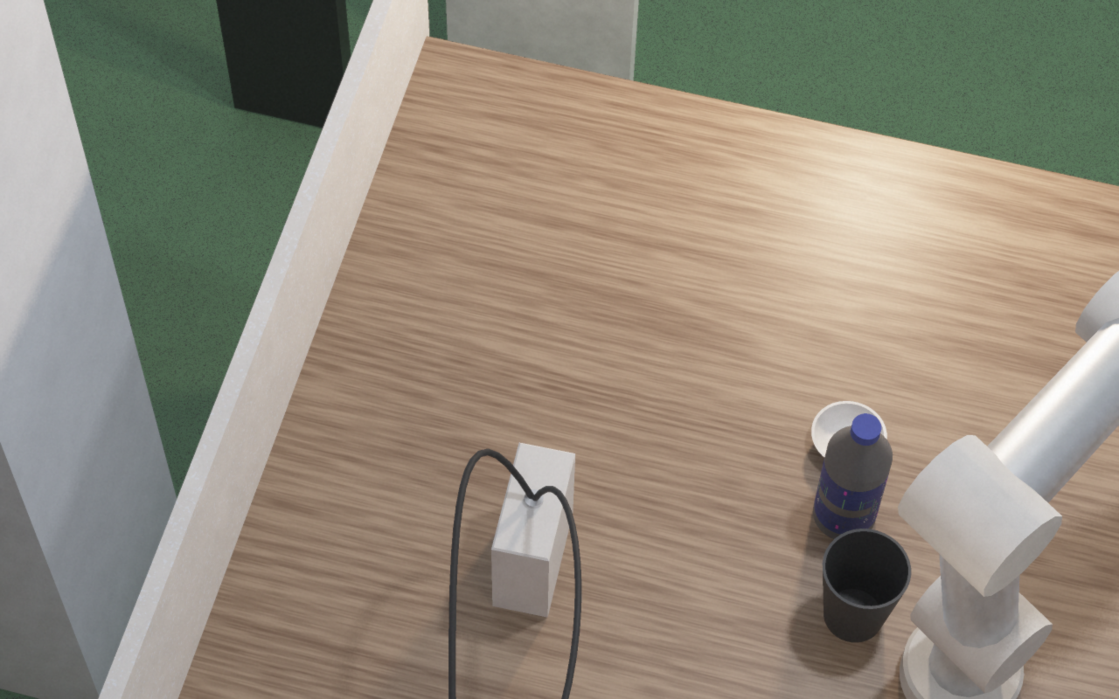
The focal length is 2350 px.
Operator: Between the bottle @ (852, 477) and the cup @ (862, 582), what's the distance in feet?
Robot: The direct distance between the bottle @ (852, 477) and the cup @ (862, 582) works out to 0.4 feet.
Operator: distance camera the cup @ (862, 582)
Use feet.
Robot: From the lens, the cup @ (862, 582) is about 8.0 feet away.
Operator: How far off is the bottle @ (852, 477) from whoever took this picture in feet?
Robot: By my estimate, the bottle @ (852, 477) is 7.8 feet from the camera.
